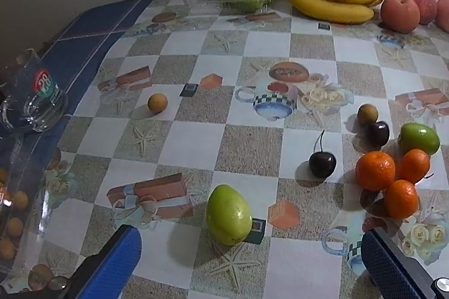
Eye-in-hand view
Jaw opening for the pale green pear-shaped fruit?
3.8 cm
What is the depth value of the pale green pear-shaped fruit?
21.6 cm
